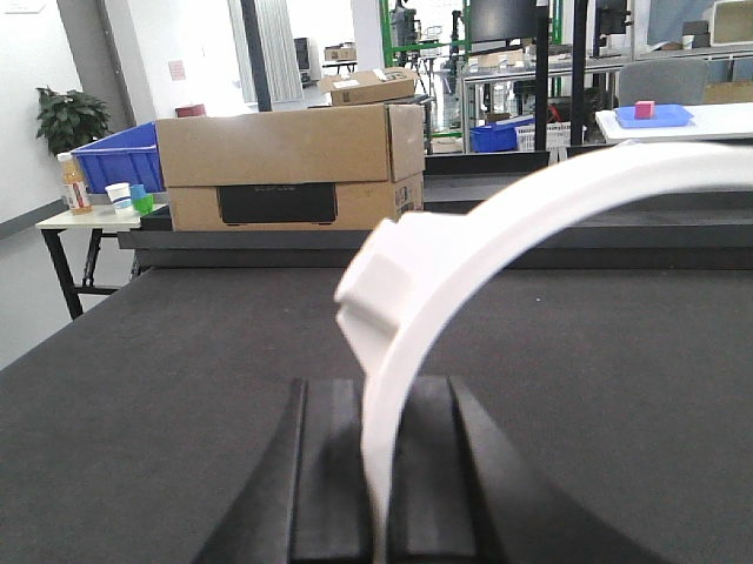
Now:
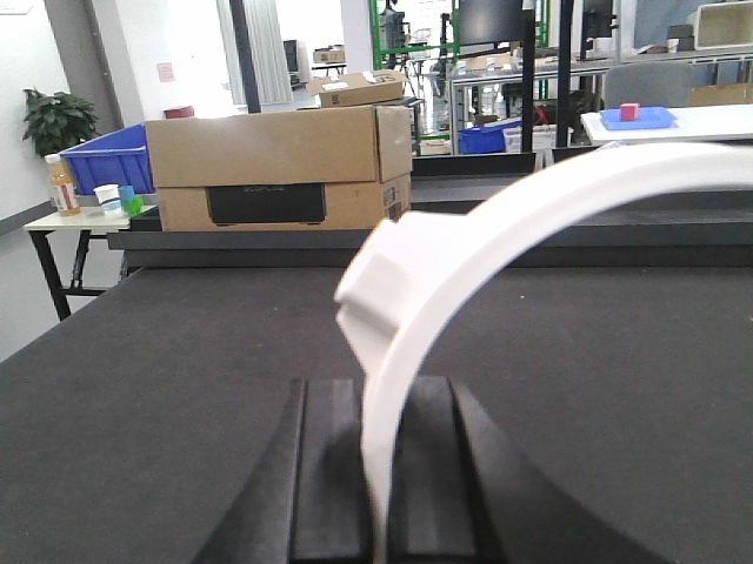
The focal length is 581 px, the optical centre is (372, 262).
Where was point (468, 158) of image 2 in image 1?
[480, 156]
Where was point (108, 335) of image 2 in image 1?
[118, 336]
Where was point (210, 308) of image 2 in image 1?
[220, 309]
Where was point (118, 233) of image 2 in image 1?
[129, 232]
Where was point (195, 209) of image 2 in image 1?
[206, 209]
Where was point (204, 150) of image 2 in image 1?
[214, 149]
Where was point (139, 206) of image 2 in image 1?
[150, 204]
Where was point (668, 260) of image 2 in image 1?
[689, 261]
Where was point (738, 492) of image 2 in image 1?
out of view
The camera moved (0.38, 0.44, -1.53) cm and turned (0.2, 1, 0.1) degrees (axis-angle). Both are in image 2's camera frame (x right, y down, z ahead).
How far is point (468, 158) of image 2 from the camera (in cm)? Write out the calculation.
Same point in image 1: (480, 156)
Lens distortion: small
With the camera's turn undone = (480, 156) rotated by (-0.2, -1, -0.1) degrees = (469, 158)
Parallax in x = 469 − 468 = 1 px, too small to triangulate
Depth ≈ 160.2 cm
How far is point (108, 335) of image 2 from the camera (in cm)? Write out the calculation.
Same point in image 1: (118, 336)
Lens distortion: small
With the camera's turn undone = (118, 336) rotated by (-0.2, -1, -0.1) degrees = (106, 339)
Parallax in y = 339 − 335 = 4 px, too small to triangulate
Depth ≈ 94.3 cm
